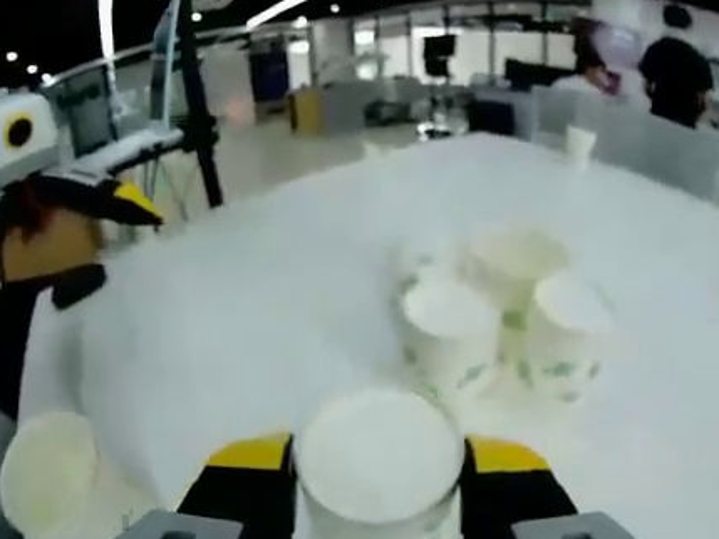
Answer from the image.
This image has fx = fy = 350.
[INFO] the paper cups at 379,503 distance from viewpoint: 3.3 inches.
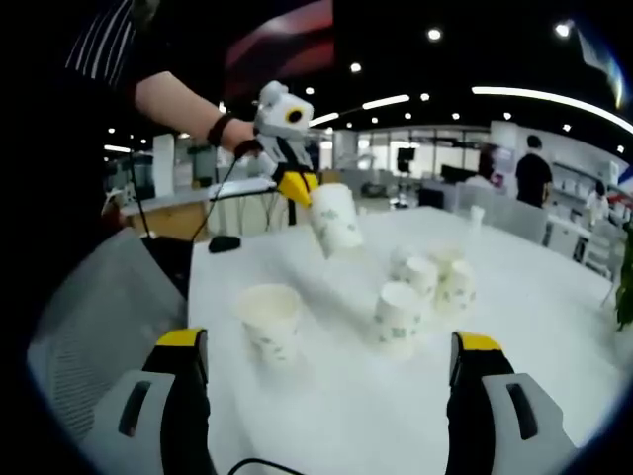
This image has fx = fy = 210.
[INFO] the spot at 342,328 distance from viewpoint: 11.3 inches.
